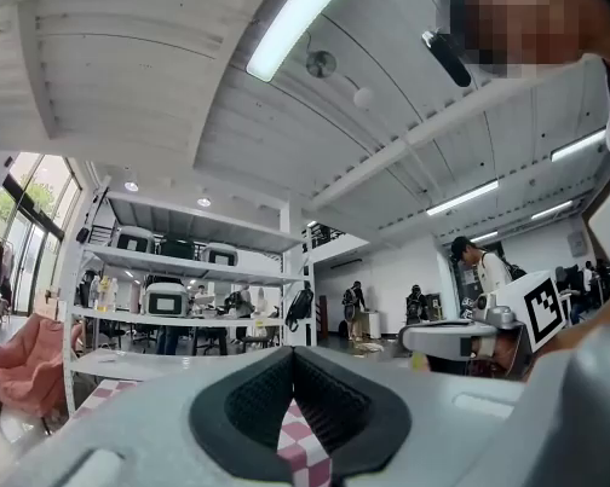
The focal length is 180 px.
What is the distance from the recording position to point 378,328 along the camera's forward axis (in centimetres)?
468.0

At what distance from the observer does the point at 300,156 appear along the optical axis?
2.280 meters

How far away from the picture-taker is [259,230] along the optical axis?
1741 millimetres

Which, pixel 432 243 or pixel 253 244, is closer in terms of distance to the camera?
pixel 253 244

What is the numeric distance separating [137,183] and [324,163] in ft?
21.867

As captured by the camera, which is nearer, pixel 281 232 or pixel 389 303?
pixel 281 232

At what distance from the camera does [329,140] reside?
2069 millimetres

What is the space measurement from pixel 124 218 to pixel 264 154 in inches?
68.31

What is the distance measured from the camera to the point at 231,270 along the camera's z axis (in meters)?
1.413

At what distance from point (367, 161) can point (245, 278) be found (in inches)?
84.68

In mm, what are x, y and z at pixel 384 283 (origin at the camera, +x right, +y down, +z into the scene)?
(2364, 1157, 5168)

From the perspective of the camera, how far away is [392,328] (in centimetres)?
467.3

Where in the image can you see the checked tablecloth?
(306, 458)

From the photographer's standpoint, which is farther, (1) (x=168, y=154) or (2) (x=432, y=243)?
(2) (x=432, y=243)

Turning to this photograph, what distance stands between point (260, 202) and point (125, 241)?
6.144 feet

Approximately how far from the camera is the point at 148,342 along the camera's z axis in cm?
285.6

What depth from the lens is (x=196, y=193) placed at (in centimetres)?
611.6

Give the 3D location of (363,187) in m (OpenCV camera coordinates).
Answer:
(0.974, -0.929, 2.957)
